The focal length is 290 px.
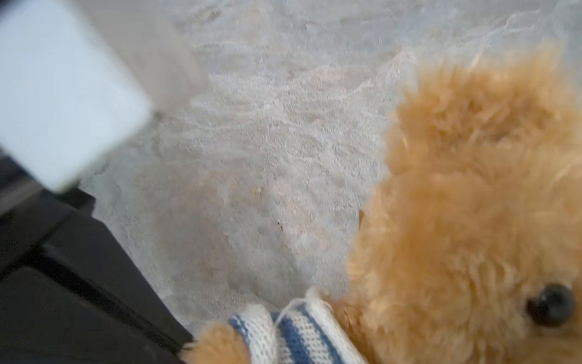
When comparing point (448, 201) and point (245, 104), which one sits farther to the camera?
point (245, 104)

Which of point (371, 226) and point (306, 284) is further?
point (306, 284)

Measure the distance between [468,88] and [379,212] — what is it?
0.158 ft

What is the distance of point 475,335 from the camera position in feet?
0.249

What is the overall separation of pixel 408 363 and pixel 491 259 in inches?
1.54

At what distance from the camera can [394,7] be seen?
396 millimetres

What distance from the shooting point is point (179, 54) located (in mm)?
70

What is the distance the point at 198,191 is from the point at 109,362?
0.197 metres

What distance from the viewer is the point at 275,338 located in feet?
0.345

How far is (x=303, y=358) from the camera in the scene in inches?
3.99

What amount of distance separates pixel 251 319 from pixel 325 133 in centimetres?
21.8

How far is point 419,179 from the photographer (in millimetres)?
93

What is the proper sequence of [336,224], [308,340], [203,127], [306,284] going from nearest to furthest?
[308,340] < [306,284] < [336,224] < [203,127]

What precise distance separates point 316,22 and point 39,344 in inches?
15.42

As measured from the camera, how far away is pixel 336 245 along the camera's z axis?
0.791 feet

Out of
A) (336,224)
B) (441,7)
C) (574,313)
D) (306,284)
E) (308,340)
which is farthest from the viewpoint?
(441,7)

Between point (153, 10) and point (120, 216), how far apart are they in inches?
9.57

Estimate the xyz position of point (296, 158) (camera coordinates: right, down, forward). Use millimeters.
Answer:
(7, -19, 288)

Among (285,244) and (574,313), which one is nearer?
(574,313)

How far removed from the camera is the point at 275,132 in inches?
12.01

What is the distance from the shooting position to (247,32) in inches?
15.13

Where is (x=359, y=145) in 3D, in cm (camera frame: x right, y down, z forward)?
(6.8, -3.1, 29.1)

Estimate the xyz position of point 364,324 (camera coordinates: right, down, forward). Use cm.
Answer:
(2.9, 5.3, 10.7)
